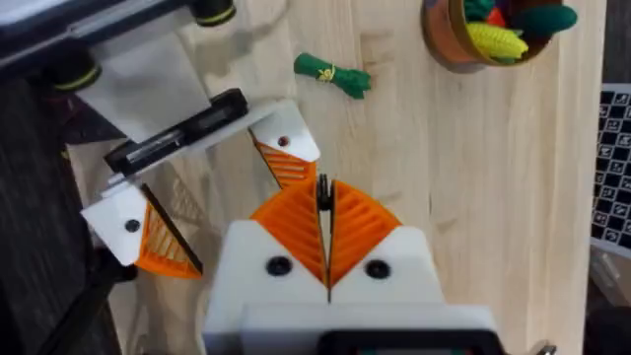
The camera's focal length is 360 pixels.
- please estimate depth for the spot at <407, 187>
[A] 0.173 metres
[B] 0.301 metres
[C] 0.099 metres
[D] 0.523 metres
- [D] 0.523 metres
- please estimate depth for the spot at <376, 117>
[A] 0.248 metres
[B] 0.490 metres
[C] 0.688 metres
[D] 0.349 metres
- [B] 0.490 metres
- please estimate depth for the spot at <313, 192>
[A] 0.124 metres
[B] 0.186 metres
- [B] 0.186 metres
